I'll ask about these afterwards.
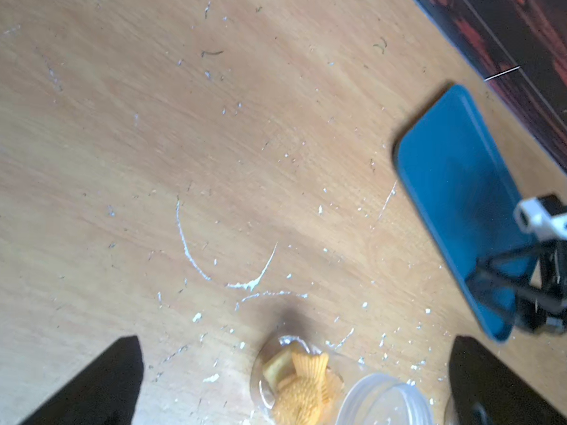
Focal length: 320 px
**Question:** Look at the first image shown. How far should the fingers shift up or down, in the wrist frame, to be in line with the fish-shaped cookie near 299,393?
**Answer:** 6.2 inches down

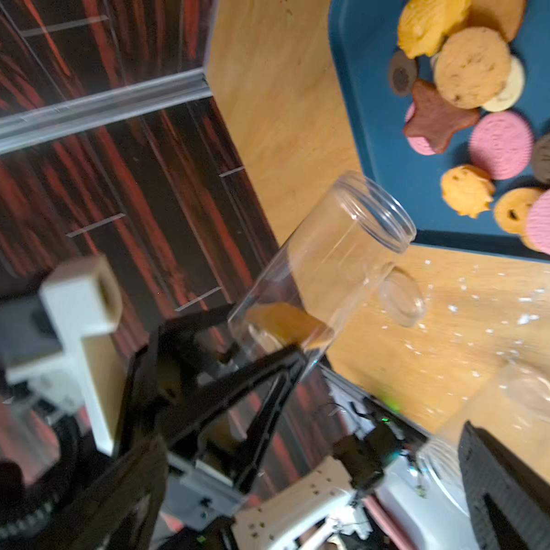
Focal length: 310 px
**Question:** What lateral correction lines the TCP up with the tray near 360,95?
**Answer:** 1.8 inches to the right

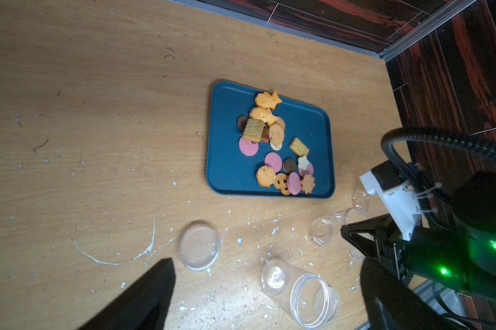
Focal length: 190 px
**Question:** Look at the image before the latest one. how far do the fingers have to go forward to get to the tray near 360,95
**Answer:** 11.0 inches

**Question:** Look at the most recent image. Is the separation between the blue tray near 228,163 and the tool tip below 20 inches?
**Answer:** yes

